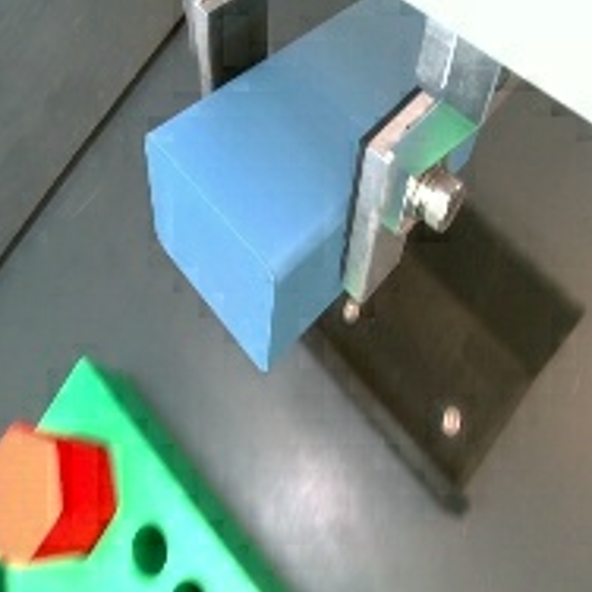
Report the point-to-point distance between the surface at (174, 121) and the surface at (174, 480).

177 millimetres

Depth difference? the surface at (174, 480) vs. the surface at (370, 184).

153 millimetres

Hey, which is nearer the camera, the surface at (307, 190) or the surface at (536, 366)?

the surface at (307, 190)

Has the surface at (149, 489) got more than 200 millimetres of space between it and the camera? True or false?

true

Compute the depth of the surface at (7, 325) in camera coordinates.

368 millimetres

